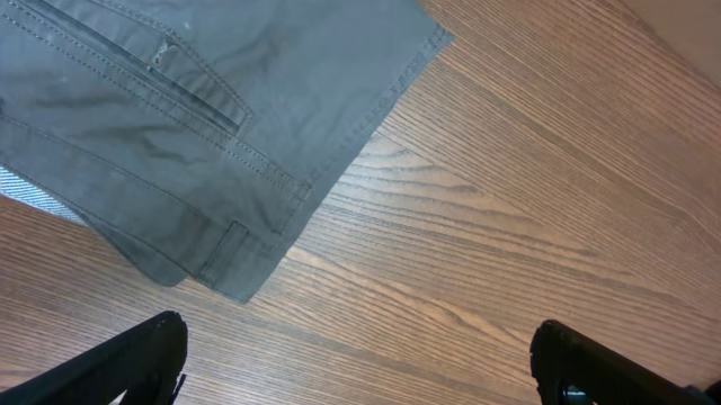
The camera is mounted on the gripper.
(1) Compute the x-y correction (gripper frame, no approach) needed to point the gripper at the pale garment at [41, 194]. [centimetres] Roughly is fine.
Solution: 21 cm to the left, 3 cm down
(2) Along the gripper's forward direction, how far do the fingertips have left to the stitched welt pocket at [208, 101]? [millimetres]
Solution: 163 mm
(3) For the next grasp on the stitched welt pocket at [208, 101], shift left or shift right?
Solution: left
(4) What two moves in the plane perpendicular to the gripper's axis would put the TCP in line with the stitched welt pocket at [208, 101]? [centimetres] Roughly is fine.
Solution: 10 cm to the left, 3 cm up
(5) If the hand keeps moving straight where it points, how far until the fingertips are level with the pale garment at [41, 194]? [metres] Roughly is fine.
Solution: 0.15 m
